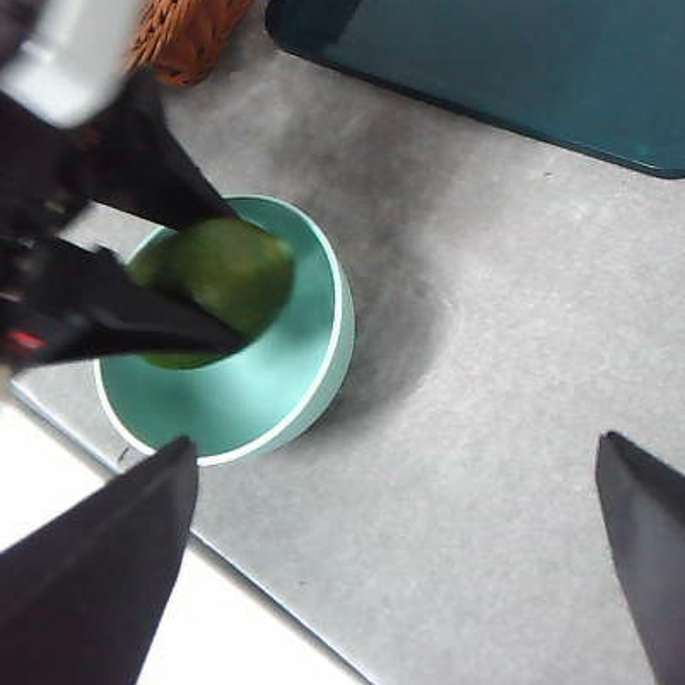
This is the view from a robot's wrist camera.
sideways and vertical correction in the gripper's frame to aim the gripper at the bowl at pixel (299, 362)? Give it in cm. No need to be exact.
left 5 / down 10
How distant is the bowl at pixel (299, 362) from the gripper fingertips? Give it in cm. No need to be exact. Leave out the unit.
24
